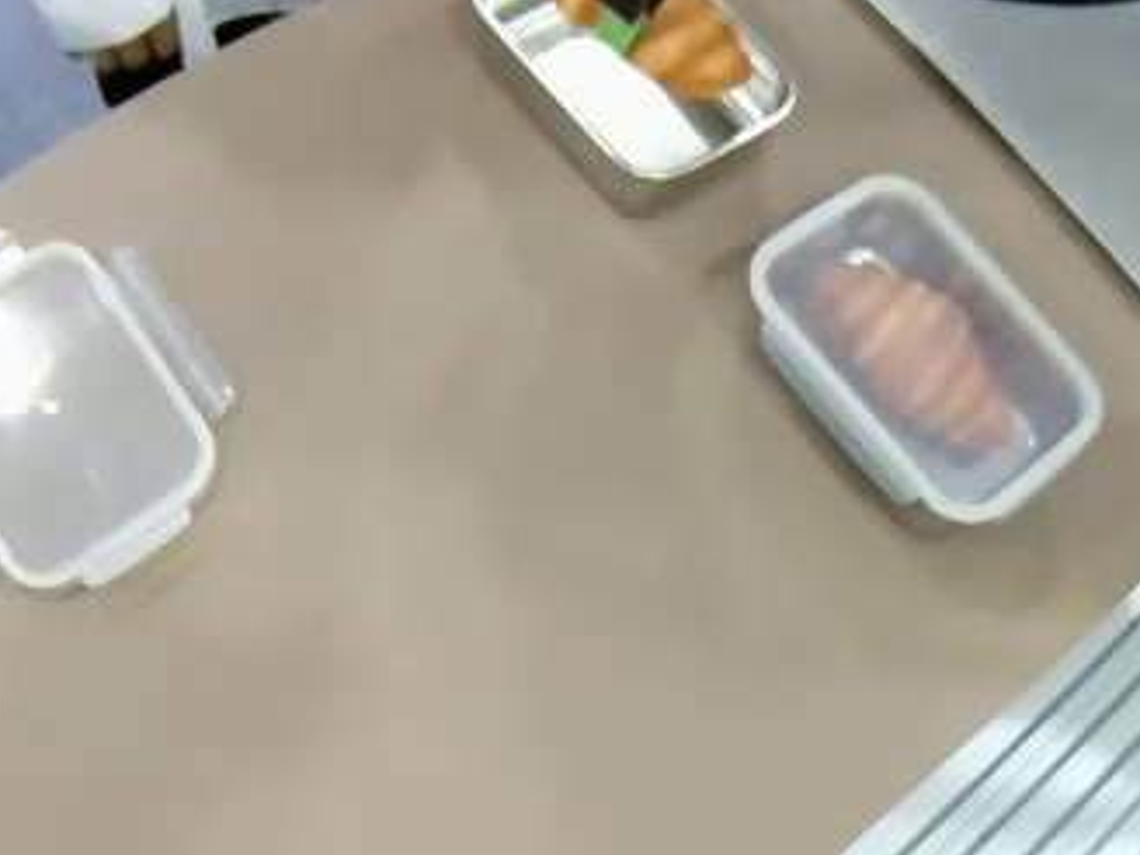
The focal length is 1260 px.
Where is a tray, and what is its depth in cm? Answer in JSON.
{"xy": [592, 106], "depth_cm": 72.8}
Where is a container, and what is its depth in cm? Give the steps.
Position in the image: (780, 269)
Endpoints: (796, 218), (1038, 491)
Size in the image = sqrt((1038 - 796)**2 + (491 - 218)**2) = 365 px
Physical size ~ 19.7 cm
Distance from the camera = focal length * physical size / size in the image = 1260 * 19.7 / 365 = 68.0 cm
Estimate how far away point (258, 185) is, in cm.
67.7
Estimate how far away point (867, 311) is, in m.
0.689
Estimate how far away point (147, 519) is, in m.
0.603
